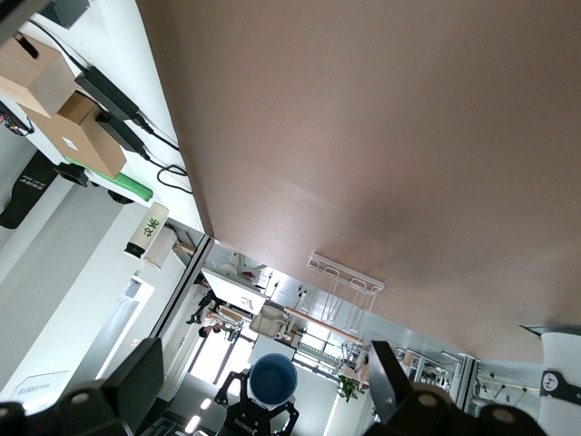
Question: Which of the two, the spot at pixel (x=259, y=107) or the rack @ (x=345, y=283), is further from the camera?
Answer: The rack @ (x=345, y=283) is further.

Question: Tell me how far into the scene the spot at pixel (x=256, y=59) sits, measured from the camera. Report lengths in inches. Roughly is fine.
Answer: Approximately 17 inches.

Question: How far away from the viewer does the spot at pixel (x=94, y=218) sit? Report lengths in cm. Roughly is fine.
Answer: Its depth is about 245 centimeters.

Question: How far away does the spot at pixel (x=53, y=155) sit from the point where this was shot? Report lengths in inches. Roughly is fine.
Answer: The camera is 51 inches from the spot at pixel (x=53, y=155).

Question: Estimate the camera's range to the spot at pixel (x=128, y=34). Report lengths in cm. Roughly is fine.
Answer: The spot at pixel (x=128, y=34) sits about 50 centimeters away.

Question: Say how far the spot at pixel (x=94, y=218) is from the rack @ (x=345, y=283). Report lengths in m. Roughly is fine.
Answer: Around 2.07 meters.

